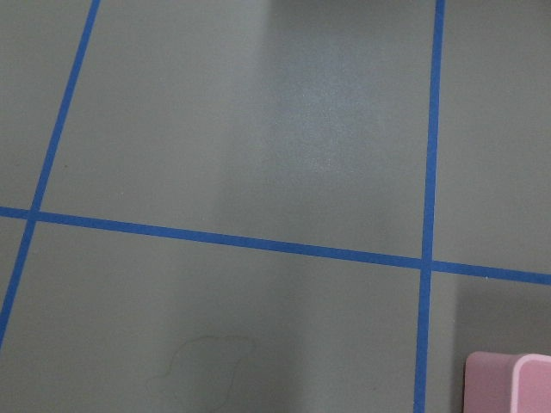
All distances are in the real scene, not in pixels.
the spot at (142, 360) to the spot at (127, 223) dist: 134 mm.
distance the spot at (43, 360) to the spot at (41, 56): 334 mm.
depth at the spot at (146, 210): 408 mm.
